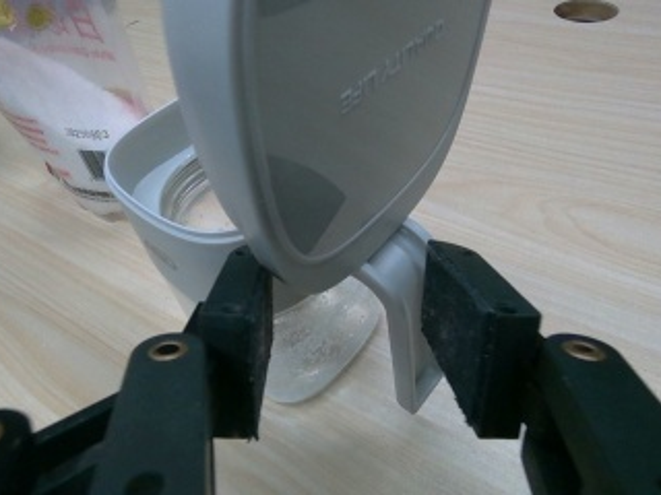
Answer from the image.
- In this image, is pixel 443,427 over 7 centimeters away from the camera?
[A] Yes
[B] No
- [A] Yes
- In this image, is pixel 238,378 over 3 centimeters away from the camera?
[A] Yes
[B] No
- [A] Yes
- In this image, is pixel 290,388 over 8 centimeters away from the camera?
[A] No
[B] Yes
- [B] Yes
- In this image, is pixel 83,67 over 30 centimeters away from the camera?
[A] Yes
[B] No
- [B] No
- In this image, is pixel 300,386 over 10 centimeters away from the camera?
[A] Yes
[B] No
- [A] Yes
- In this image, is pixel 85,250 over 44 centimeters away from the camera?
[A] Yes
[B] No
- [B] No
